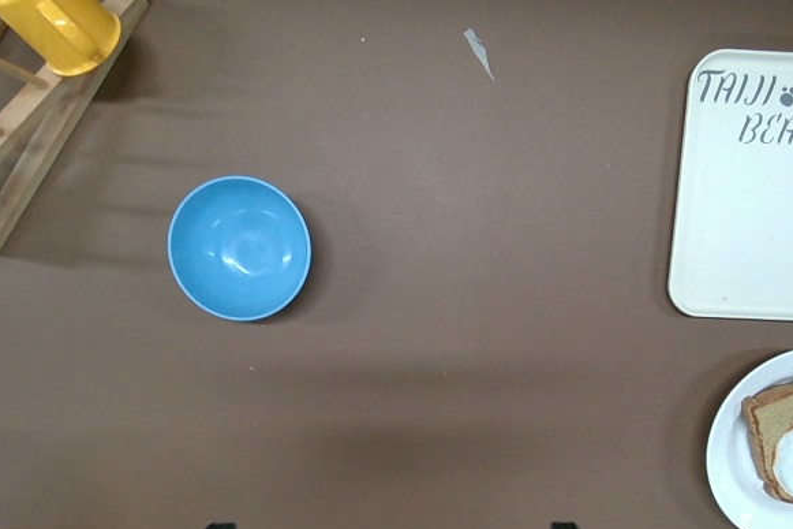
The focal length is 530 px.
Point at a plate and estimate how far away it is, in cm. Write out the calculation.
Position in the image: (769, 190)
Endpoints: (764, 319), (776, 53)
Span in pixels = sqrt((776 - 764)**2 + (319 - 53)**2) = 266 px
Physical span ~ 26.6 cm
Distance from the camera = focal length * physical span / span in pixels = 530 * 26.6 / 266 = 53.0 cm
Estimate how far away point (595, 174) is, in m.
0.538
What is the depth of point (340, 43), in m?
0.518
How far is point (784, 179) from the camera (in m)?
0.539
